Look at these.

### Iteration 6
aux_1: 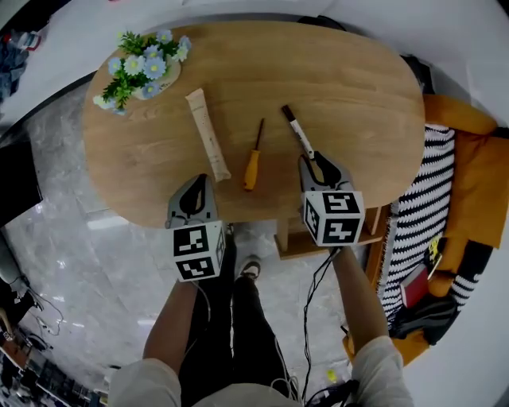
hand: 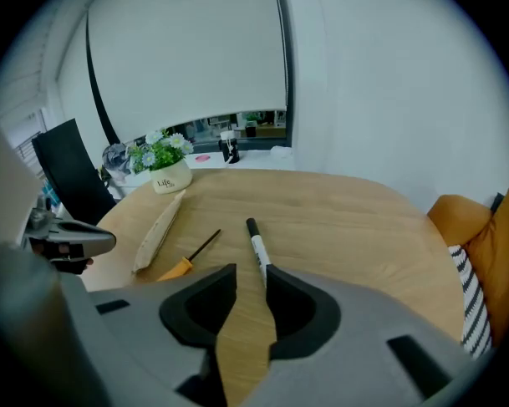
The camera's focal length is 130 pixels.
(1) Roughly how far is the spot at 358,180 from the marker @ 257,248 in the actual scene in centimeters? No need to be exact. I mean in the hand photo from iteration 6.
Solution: It comes to 37 centimeters.
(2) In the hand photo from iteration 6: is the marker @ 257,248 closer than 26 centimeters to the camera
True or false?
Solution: True

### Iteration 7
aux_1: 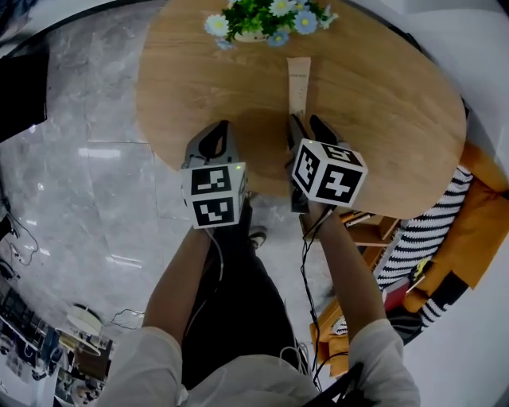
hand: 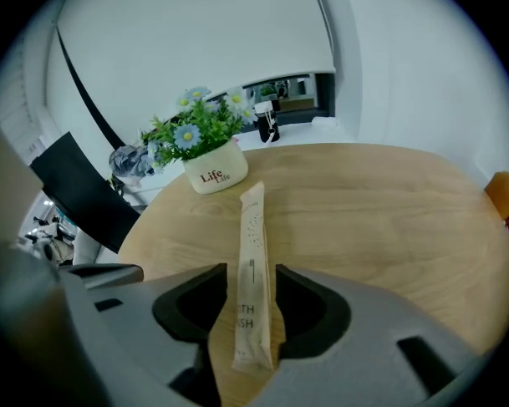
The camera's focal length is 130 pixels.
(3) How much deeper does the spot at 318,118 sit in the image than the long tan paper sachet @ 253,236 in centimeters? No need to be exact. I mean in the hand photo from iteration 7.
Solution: Depth difference is 37 centimeters.
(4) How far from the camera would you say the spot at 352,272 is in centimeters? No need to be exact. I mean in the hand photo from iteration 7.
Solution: That's 10 centimeters.
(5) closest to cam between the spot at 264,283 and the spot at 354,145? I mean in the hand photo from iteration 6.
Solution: Looks like the spot at 264,283.
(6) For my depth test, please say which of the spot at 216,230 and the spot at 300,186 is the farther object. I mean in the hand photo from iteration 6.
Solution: The spot at 300,186 is deeper.
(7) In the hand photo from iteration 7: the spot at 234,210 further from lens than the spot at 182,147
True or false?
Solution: True
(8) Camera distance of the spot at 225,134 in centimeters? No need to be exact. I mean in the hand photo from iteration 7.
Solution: That's 18 centimeters.
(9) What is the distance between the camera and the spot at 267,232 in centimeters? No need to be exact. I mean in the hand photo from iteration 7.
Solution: 16 centimeters or so.
